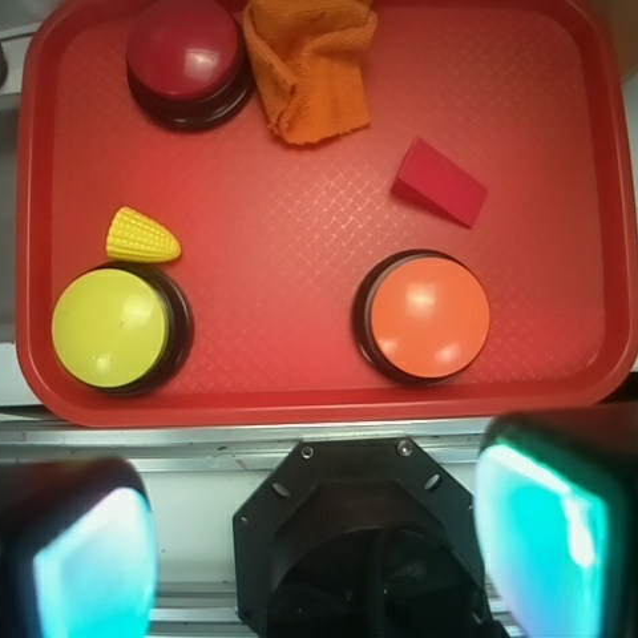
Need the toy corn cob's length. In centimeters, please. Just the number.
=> 4.2
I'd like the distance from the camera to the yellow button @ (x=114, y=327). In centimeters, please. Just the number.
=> 25.8
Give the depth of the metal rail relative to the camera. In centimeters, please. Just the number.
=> 29.1
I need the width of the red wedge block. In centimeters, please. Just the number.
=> 3.5
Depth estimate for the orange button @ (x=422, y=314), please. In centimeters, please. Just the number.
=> 27.6
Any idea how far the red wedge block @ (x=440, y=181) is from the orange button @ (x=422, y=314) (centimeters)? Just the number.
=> 9.0
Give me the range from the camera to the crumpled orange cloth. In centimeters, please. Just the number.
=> 28.9
